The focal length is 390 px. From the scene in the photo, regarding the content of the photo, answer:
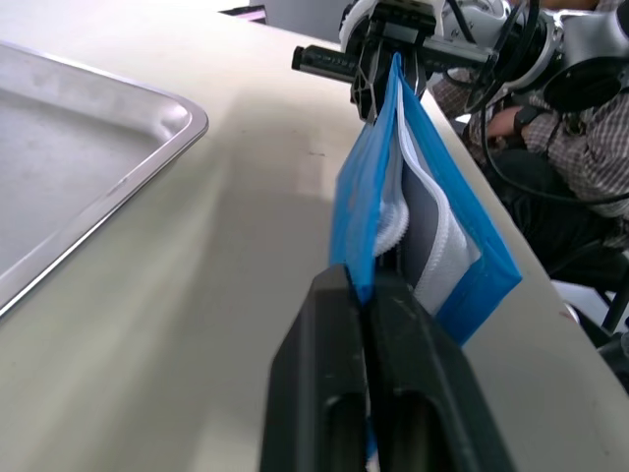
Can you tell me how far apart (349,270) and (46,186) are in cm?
20.2

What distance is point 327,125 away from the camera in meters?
0.366

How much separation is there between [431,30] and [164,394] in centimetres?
21.8

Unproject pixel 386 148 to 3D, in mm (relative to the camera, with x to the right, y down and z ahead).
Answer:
(22, -26, 116)

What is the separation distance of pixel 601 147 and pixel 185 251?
0.864 metres

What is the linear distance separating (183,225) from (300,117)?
20.6cm

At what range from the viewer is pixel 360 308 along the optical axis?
2.99 inches

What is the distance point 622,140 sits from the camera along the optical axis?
724 millimetres

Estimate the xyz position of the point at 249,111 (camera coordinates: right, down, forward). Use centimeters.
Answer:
(-6.2, -11.5, 35.7)

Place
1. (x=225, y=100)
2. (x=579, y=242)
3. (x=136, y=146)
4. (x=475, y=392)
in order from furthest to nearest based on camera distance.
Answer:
(x=579, y=242), (x=225, y=100), (x=136, y=146), (x=475, y=392)

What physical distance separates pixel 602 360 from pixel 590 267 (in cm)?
83.4

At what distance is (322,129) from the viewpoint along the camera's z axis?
35.7 cm

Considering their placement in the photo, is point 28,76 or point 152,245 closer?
point 152,245

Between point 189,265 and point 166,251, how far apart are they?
0.59 inches

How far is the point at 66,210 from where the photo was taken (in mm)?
198

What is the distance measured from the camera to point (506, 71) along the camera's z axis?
0.945 ft

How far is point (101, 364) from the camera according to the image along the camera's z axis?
0.440 ft

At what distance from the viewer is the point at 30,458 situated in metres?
0.109

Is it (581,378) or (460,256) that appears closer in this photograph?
(460,256)

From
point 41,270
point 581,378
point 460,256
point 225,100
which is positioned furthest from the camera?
point 225,100

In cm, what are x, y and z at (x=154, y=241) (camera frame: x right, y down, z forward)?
(-8.0, 0.3, 19.0)

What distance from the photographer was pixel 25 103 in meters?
0.273
